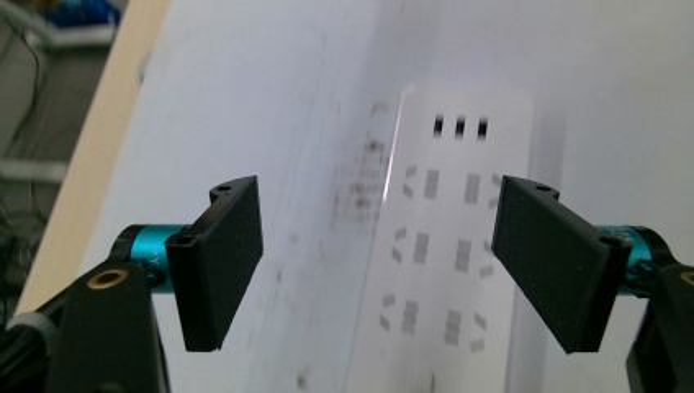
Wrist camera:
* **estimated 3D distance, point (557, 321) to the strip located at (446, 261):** 13cm.
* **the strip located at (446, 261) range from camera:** 21cm.
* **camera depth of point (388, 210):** 23cm.
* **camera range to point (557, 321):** 8cm.
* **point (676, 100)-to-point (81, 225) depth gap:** 13cm.
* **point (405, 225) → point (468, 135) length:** 7cm.
